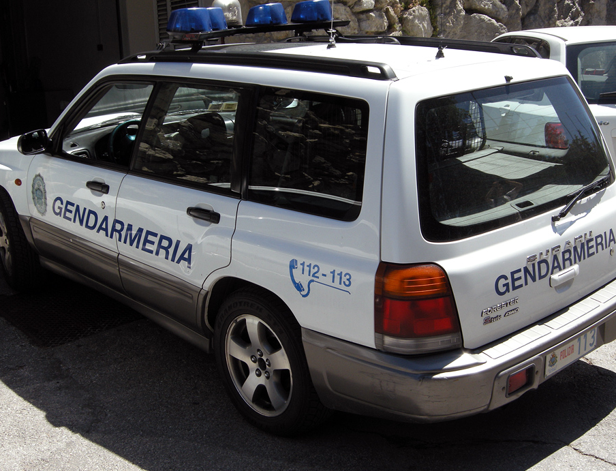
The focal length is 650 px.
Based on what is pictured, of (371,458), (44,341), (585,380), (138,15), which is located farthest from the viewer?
(138,15)

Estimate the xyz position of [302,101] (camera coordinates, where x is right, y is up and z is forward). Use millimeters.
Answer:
(-22, 585, 2843)

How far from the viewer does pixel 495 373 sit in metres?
2.53

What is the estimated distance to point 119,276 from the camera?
12.4ft

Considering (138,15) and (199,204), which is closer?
(199,204)

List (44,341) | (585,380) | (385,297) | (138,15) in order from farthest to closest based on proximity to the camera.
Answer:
(138,15), (44,341), (585,380), (385,297)

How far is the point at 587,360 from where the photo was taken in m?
3.75

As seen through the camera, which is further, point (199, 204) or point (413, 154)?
point (199, 204)

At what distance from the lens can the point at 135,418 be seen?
11.0 ft

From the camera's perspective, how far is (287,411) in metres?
3.02

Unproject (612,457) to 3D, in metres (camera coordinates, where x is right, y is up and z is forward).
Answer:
(1.36, -0.99, 2.90)

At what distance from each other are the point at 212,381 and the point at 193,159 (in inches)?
50.7

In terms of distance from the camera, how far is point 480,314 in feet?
8.35

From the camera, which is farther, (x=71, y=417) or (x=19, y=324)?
(x=19, y=324)

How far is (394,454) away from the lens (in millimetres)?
3009

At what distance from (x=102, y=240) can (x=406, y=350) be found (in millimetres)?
2111

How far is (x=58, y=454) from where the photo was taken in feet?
10.1

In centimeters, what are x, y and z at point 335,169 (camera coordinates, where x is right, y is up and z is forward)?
(11, 28, 270)

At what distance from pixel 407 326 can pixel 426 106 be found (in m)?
0.86

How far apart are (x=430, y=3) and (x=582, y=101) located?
6725 mm

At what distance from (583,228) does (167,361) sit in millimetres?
2464

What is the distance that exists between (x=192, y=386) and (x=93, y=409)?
1.78 ft

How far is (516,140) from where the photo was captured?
9.41 feet
